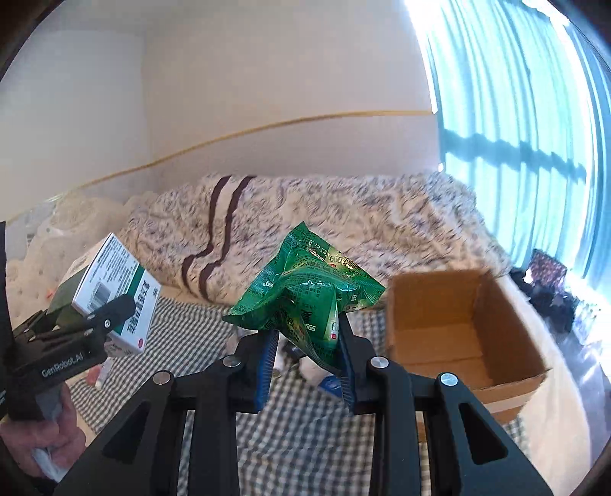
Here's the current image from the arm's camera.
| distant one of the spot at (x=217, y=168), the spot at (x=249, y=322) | the spot at (x=217, y=168) |
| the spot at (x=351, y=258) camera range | 0.65 m |
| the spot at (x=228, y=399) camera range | 0.06 m |
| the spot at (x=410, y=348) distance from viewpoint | 0.43 m |
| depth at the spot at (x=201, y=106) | 1.25 m |
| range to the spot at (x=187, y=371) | 0.47 m |
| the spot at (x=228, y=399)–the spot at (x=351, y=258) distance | 0.61 m |
